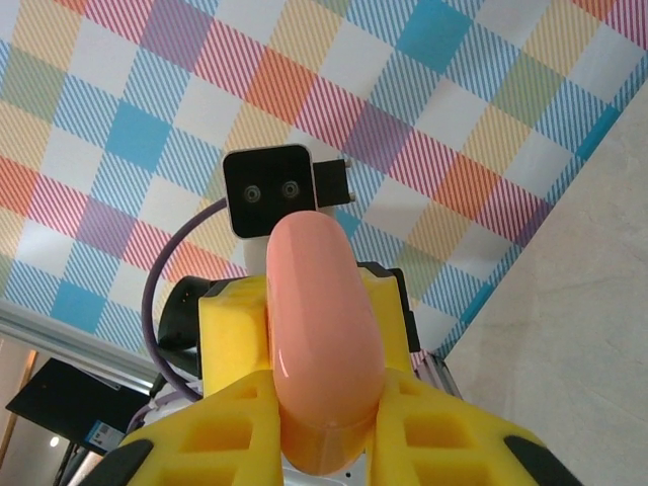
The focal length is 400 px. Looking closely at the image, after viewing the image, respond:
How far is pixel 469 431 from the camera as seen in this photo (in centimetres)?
6.8

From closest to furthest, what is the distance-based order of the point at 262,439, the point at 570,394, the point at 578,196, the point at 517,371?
1. the point at 262,439
2. the point at 570,394
3. the point at 517,371
4. the point at 578,196

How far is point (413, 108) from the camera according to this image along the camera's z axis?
24.87 inches

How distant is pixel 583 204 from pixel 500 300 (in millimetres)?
188

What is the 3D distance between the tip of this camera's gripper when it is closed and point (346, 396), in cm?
2.4

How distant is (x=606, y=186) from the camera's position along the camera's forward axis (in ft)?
1.77

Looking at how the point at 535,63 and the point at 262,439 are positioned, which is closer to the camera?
the point at 262,439

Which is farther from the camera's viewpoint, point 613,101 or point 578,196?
point 613,101

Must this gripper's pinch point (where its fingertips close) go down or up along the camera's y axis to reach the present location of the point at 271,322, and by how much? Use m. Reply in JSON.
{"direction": "up", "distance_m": 0.018}

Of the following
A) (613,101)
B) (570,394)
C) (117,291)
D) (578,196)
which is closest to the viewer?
(570,394)

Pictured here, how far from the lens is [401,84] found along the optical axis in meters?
0.62

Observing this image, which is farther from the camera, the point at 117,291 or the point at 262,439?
the point at 117,291

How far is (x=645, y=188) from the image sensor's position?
1.581ft

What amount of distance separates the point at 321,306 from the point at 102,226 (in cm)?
72.8

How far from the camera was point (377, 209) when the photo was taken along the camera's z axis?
68.2 cm

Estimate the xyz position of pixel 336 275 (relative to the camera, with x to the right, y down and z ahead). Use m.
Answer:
(0.004, 0.007, 0.084)

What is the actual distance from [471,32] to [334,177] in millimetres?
542

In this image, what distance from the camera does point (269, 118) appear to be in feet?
2.09

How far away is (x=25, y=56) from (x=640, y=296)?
89.7 centimetres

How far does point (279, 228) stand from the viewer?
10.1 cm

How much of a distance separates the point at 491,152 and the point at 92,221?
0.69 m

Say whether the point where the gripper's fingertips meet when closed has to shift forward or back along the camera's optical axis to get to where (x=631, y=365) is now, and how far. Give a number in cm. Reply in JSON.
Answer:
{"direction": "forward", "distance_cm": 31.1}

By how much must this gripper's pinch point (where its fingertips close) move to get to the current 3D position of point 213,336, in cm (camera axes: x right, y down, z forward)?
(-3.2, -0.8, 2.2)

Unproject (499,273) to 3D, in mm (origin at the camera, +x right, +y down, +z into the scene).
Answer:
(329, 54, 722)

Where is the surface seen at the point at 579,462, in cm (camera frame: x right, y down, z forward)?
(26.9, 22.5, 40.7)

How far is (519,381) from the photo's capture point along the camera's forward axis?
1.741 feet

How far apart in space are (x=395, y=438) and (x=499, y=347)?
1.984 feet
